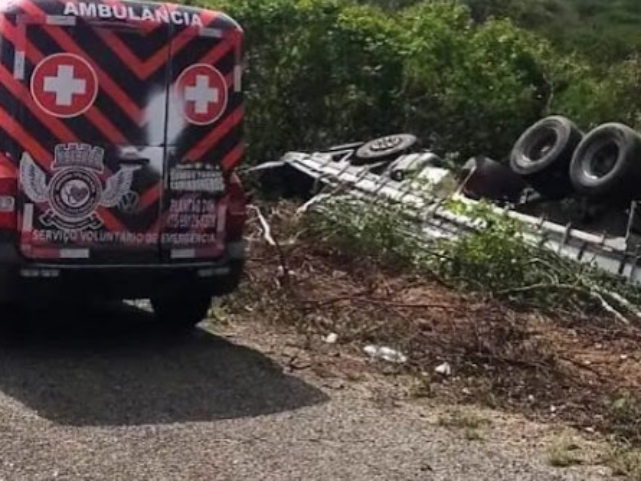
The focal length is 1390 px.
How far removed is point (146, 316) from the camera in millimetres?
9881

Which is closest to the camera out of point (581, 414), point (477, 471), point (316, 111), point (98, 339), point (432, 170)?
point (477, 471)

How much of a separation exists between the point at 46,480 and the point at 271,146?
10.7 m

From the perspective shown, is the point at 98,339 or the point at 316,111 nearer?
the point at 98,339

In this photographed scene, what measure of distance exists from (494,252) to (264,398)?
345 cm

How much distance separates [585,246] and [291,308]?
2.44 m

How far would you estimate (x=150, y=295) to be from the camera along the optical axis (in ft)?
28.6

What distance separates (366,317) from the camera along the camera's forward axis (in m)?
9.74

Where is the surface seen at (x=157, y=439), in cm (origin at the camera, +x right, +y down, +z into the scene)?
(-79, 97, 678)

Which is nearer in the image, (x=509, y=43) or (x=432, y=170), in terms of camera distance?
(x=432, y=170)

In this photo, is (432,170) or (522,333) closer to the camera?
(522,333)

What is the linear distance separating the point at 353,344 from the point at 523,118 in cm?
800

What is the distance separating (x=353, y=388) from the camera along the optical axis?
8.13m

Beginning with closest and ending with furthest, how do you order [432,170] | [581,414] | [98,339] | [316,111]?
1. [581,414]
2. [98,339]
3. [432,170]
4. [316,111]

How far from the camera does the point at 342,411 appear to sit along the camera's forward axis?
7539 millimetres

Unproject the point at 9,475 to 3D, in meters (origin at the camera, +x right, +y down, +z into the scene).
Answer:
(-1.36, 1.03, 6.10)

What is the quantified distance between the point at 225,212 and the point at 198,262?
38 cm

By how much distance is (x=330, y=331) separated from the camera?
31.1 feet

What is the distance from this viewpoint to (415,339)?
9105 millimetres

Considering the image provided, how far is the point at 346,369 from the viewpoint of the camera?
8579mm

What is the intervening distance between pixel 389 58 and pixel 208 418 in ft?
32.2

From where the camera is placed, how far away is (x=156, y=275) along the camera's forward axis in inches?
338

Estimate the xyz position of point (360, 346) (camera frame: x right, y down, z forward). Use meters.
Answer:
(0.26, 0.69, 9.13)
